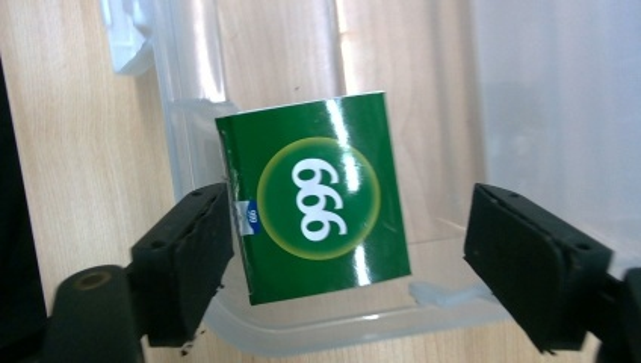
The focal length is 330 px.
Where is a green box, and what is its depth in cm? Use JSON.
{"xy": [307, 150], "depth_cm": 14.2}
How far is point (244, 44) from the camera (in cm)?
21.5
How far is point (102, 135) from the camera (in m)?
0.211
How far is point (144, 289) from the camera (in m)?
0.066
